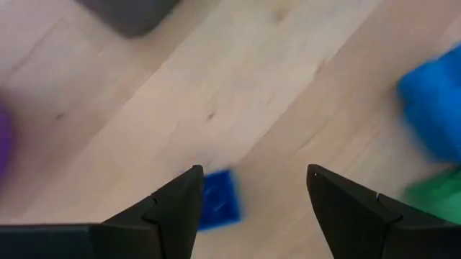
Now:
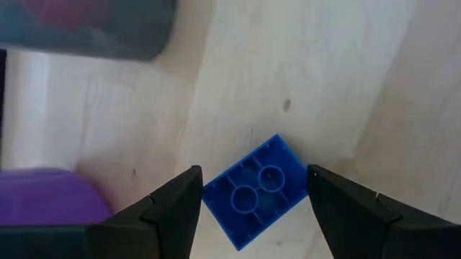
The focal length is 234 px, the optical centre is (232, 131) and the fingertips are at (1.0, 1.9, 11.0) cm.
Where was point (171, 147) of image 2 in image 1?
[107, 110]
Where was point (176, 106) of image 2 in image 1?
[128, 81]
